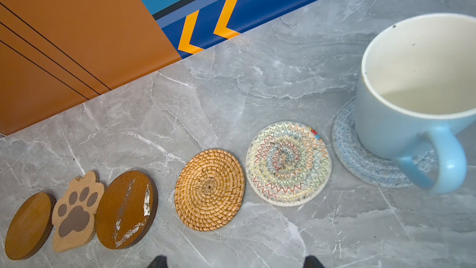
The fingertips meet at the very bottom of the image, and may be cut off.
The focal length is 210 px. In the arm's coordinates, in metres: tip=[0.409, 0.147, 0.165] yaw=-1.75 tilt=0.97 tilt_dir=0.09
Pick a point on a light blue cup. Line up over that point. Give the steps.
Light blue cup: pixel (441, 63)
Spot straight below the gripper: (286, 259)
Error right in the image ≈ 0.154 m
Error up in the image ≈ 0.138 m
Image right, in the arm's axes = (cos(yaw), sin(yaw)) = (cos(-1.75), sin(-1.75)) = (-0.178, -0.984)
Image up, in the arm's axes = (-sin(yaw), cos(yaw)) = (0.984, -0.178)
Move = error right × image right + error up × image up = 0.154 × (-0.178, -0.984) + 0.138 × (0.984, -0.178) = (0.108, -0.176) m
Goal = tip + move = (0.409, 0.147) + (0.108, -0.176) = (0.517, -0.029) m
Length of the move = √(0.108² + (-0.176)²) = 0.206 m
Already lined up (within 0.02 m)? 0.206 ≥ 0.02, so no
